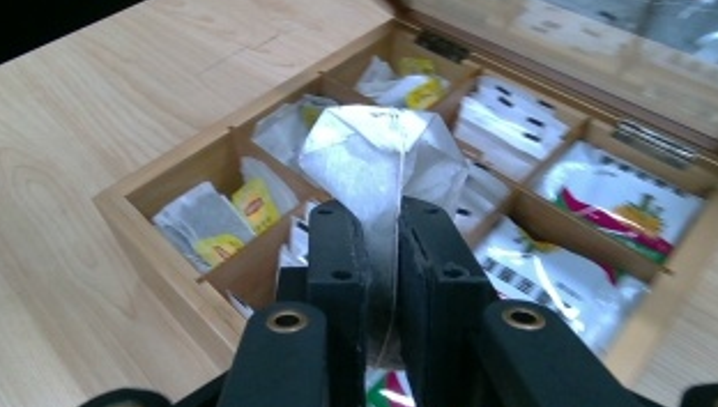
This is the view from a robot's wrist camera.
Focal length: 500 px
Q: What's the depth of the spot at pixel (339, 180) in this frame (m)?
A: 0.103 meters
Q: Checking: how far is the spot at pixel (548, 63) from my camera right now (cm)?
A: 27.7 centimeters
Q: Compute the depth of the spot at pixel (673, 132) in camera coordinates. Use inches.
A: 10.2 inches
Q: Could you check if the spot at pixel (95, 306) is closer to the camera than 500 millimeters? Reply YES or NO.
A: YES
